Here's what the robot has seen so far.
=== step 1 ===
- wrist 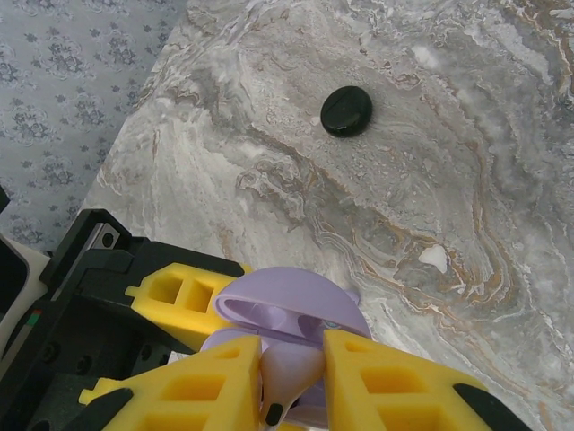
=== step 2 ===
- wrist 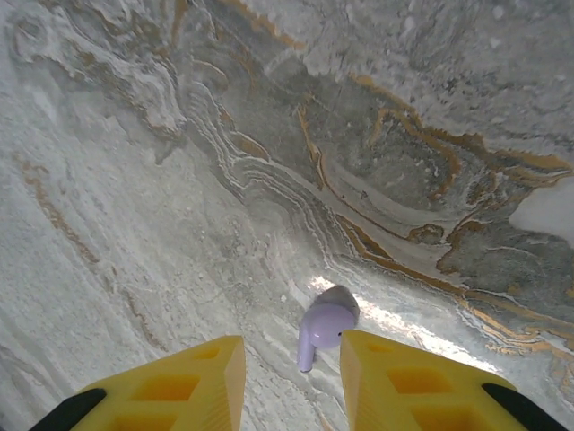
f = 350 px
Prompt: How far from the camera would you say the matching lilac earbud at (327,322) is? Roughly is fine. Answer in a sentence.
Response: Along the camera's viewing axis, the matching lilac earbud at (327,322) is 12 centimetres out.

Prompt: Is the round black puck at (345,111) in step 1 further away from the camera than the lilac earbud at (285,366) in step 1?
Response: Yes

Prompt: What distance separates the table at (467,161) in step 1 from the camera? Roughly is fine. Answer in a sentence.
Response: The picture puts the table at (467,161) in step 1 at a depth of 27 centimetres.

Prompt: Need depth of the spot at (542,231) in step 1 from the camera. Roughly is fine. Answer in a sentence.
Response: From the look of it, the spot at (542,231) in step 1 is 23 centimetres from the camera.

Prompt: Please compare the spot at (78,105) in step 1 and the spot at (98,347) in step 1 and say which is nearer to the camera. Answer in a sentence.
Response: In the comparison between the spot at (78,105) in step 1 and the spot at (98,347) in step 1, the closer to the camera is the spot at (98,347) in step 1.

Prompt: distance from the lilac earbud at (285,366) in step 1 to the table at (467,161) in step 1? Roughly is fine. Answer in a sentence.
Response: The real-world distance between the lilac earbud at (285,366) in step 1 and the table at (467,161) in step 1 is approximately 24 centimetres.

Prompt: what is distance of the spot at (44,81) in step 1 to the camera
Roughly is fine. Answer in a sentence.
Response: The spot at (44,81) in step 1 sits 52 centimetres from the camera.

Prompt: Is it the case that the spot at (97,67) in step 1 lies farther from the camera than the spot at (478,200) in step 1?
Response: Yes

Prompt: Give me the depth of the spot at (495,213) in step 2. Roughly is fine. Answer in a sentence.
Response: The z-distance from the camera to the spot at (495,213) in step 2 is 10 centimetres.

